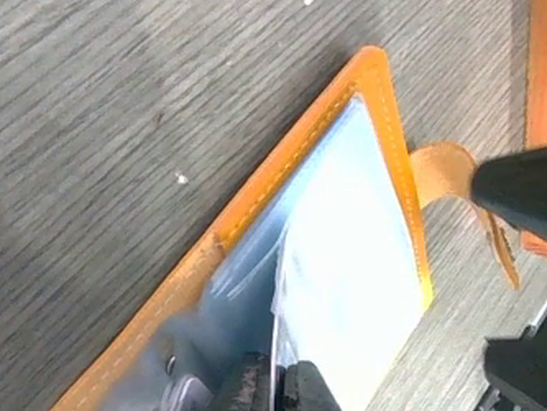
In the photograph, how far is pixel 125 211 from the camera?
12.0 cm

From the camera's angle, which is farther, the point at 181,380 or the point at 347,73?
the point at 347,73

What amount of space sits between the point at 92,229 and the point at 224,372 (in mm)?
44

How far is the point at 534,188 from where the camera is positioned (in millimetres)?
148

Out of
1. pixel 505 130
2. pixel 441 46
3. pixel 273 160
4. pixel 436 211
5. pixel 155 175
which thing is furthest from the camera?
pixel 505 130

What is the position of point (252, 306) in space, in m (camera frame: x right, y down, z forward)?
(-0.004, 0.021, 0.145)

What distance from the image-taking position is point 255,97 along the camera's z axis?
0.456 ft

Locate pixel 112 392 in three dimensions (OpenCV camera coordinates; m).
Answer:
(-0.029, 0.033, 0.124)

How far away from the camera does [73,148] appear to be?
109mm

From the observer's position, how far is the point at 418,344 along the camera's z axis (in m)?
0.24

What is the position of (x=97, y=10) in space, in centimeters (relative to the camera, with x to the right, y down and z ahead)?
(-2.5, -2.8, 10.6)

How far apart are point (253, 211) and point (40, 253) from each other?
0.04 metres

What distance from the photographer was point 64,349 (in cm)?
11.8

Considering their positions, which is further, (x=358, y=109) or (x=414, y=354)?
(x=414, y=354)

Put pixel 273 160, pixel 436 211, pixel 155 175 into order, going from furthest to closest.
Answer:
pixel 436 211
pixel 273 160
pixel 155 175

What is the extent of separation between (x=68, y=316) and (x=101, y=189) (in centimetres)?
2.2

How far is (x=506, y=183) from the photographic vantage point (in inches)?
6.02

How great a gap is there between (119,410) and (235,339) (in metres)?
0.03

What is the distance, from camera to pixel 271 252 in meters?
0.15

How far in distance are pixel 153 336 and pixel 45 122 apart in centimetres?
4.5

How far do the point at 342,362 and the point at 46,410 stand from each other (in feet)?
0.30

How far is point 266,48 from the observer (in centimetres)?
13.8
